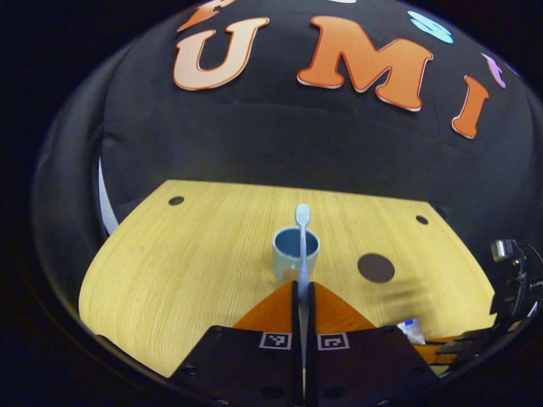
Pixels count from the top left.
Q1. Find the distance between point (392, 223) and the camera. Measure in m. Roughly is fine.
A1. 0.48m

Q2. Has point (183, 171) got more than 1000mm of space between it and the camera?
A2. no

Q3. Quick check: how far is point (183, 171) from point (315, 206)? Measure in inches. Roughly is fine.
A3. 20in

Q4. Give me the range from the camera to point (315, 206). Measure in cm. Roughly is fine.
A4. 56cm

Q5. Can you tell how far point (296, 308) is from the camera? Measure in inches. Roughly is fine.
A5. 4in

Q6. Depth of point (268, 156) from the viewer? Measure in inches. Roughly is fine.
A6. 22in

